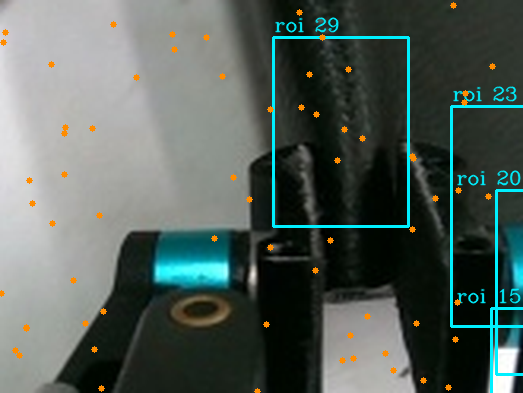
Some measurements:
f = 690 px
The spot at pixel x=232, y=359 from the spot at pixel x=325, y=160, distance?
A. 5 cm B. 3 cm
A
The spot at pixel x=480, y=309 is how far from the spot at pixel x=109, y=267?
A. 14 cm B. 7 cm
B
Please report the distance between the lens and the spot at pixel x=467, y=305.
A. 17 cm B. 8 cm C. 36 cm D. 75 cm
B
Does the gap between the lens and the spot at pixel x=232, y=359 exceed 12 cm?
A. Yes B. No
B
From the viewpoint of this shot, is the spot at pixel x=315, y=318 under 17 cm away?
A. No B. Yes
B
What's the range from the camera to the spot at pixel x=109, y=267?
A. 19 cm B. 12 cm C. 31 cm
B
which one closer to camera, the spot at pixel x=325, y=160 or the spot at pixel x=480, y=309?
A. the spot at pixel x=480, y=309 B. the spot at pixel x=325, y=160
A
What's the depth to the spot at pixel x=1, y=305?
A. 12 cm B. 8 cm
A
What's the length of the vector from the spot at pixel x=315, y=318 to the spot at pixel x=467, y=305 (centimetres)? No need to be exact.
2 cm
